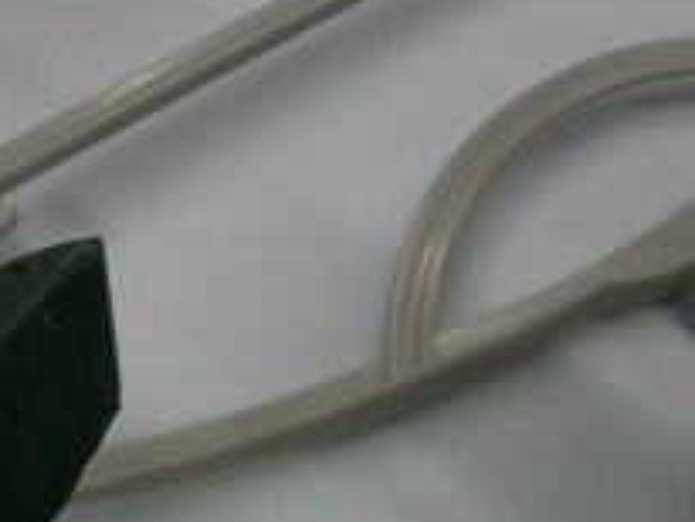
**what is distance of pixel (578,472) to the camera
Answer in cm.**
I'd say 13.1 centimeters.

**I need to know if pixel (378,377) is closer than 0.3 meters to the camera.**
yes

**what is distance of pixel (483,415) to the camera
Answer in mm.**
139 millimeters or so.

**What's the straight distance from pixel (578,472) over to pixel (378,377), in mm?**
approx 40 millimeters

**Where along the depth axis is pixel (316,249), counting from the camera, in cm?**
It's roughly 16.2 centimeters from the lens.

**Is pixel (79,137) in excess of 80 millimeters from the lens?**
yes

